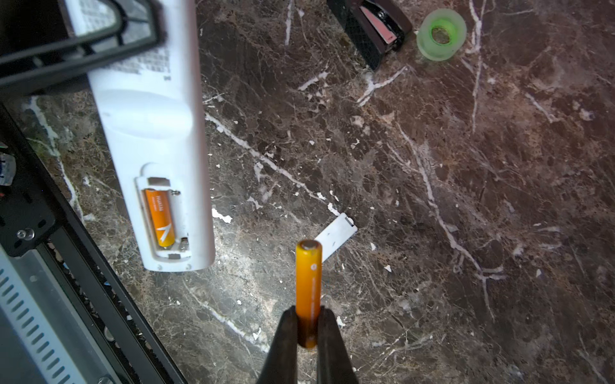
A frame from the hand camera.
<question>Please state where the black stapler is relative to the camera as three numbers (x, y, z) in millimeters, using axes x right, y down, z forward.</question>
<answer>[80, -180, 239]</answer>
<question>in camera coordinates (x right, y down, z forward), what is the position of the orange battery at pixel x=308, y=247? use millimeters.</question>
<answer>[1, 17, 81]</answer>
